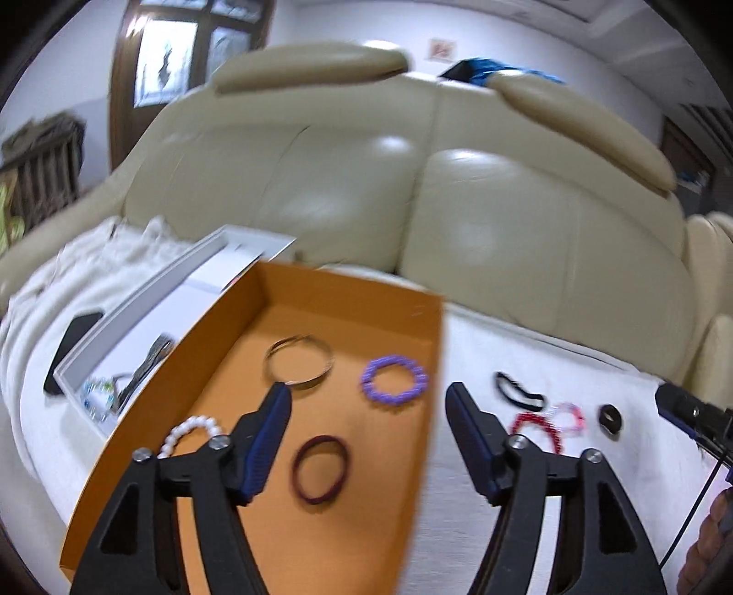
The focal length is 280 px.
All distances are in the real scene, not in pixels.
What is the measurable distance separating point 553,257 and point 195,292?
0.493 m

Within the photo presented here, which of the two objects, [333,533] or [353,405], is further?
[353,405]

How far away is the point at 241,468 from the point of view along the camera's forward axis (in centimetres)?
6.6

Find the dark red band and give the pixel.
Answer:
[320,469]

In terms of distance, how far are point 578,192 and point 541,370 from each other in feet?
1.011

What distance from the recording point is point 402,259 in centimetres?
42.6

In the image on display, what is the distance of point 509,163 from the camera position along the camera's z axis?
1.227 feet

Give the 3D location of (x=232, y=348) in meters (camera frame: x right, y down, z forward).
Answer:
(-0.137, 0.035, 0.262)

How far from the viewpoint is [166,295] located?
31.0 cm

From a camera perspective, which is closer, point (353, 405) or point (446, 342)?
point (353, 405)

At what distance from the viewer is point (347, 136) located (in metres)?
0.436

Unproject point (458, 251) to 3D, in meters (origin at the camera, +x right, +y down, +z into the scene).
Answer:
(0.130, -0.090, 0.379)

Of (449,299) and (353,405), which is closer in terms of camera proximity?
(353,405)

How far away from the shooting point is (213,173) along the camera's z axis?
433mm

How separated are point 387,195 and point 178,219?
1.313ft

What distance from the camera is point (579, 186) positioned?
346 mm

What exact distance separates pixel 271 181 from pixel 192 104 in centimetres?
55.1

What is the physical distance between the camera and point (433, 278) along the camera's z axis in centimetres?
39.6

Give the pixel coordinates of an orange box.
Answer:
[229, 320]
